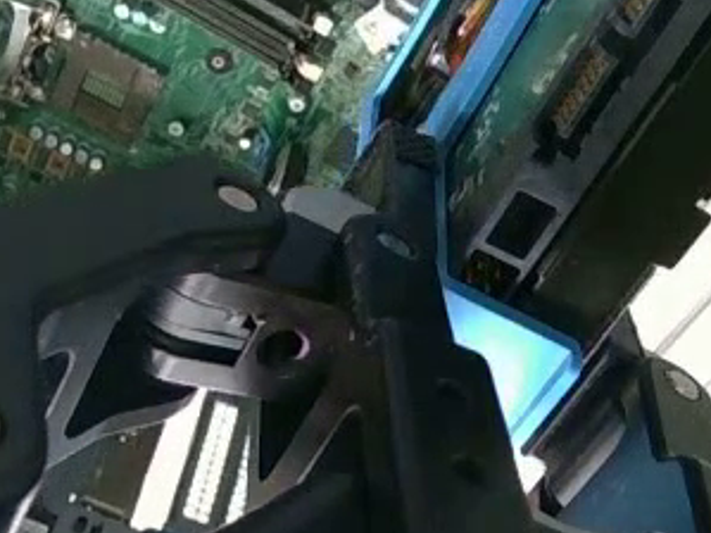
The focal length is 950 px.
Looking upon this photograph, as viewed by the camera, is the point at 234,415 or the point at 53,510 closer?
the point at 53,510

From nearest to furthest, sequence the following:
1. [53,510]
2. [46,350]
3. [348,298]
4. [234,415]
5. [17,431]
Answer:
[17,431] → [46,350] → [348,298] → [53,510] → [234,415]

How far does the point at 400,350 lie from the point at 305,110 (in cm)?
34.6

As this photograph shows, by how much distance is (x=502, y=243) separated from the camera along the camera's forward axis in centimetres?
12.8

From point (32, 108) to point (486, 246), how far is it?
35.7 centimetres

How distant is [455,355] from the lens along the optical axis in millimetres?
96

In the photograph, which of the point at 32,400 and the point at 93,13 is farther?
the point at 93,13

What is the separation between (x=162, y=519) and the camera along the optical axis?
0.422 metres

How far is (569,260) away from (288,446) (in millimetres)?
46

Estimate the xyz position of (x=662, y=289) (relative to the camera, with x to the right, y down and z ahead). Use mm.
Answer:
(162, 12, 487)

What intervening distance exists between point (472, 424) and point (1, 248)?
4.6cm

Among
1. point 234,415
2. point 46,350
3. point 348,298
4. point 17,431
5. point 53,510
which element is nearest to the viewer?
point 17,431

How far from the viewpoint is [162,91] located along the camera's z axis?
42.9 centimetres

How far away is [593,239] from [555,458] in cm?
3.2

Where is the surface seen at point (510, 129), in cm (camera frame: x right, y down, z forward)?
(2.2, -1.9, 13.0)

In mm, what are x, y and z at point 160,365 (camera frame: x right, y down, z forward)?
(-22, 11, 107)

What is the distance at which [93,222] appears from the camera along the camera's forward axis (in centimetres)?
9.5

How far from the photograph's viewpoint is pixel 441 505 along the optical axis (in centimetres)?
7.6

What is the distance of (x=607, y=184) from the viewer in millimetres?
121

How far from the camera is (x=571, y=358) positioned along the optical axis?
0.421 ft

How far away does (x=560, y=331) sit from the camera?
0.130 meters

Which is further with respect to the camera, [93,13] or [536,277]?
[93,13]

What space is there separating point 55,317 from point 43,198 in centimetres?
1.5
